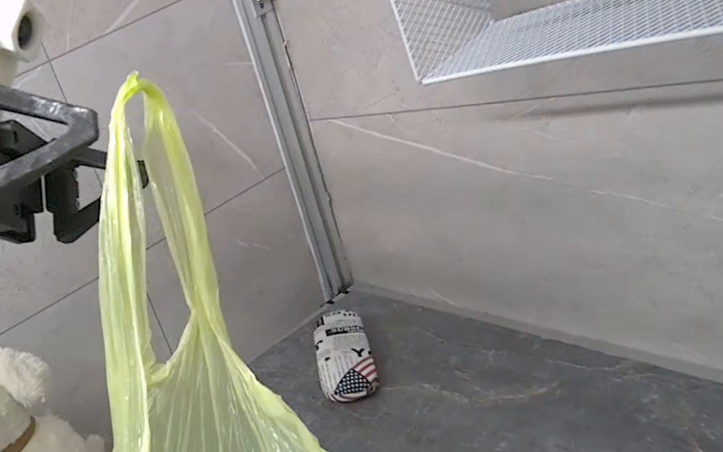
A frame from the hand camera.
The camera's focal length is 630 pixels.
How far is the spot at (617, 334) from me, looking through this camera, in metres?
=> roughly 0.698 metres
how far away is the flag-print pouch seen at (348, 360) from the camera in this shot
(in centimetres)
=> roughly 69.8 centimetres
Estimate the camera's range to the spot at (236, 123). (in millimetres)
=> roughly 886 millimetres
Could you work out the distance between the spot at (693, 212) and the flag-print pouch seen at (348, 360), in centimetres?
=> roughly 31.6 centimetres
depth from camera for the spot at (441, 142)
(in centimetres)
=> roughly 76.6 centimetres
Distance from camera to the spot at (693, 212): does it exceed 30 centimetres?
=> yes
